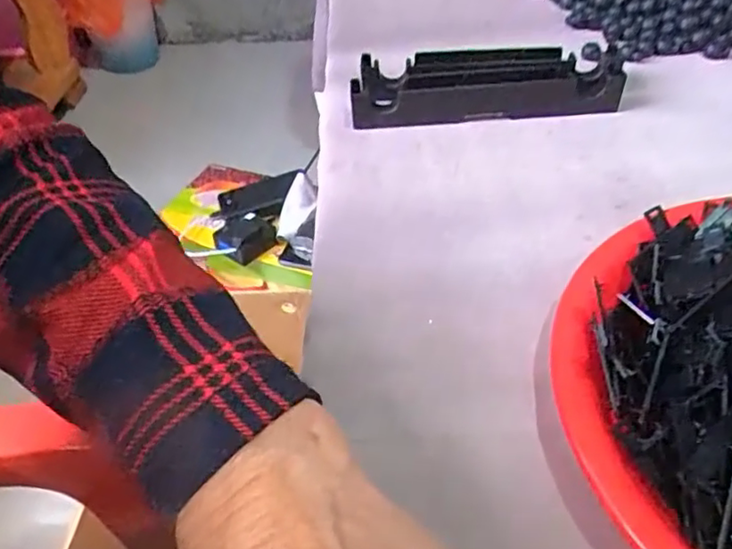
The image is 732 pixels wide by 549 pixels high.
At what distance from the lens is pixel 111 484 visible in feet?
1.065

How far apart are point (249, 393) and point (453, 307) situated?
17.6 cm

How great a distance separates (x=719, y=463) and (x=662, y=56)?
1.383 feet

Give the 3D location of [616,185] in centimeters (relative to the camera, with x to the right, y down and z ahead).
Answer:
(16.4, -5.8, 40.8)

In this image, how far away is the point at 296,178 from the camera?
1.070 meters

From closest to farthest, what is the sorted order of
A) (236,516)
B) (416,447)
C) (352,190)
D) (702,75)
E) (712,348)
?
(236,516)
(712,348)
(416,447)
(352,190)
(702,75)

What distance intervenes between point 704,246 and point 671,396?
10.2 cm

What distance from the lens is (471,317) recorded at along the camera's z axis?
32.9cm

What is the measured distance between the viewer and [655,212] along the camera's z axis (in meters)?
0.322

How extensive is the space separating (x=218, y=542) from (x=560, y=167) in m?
0.347

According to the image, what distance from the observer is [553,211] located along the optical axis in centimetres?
39.0

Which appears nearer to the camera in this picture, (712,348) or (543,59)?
(712,348)

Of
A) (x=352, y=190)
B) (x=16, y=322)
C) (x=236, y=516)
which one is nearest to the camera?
(x=236, y=516)

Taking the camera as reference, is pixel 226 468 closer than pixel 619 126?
Yes

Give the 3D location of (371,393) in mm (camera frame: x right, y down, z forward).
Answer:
(2, 56, 291)

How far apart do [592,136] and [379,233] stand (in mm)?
196

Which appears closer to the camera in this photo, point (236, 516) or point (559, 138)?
point (236, 516)

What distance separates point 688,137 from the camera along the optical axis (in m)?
0.459

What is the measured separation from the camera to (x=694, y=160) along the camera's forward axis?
44.2cm

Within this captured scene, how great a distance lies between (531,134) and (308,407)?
34.4 centimetres

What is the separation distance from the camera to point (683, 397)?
239mm

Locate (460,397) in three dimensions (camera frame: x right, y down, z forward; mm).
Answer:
(44, 57, 290)

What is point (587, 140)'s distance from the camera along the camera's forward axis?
458 mm
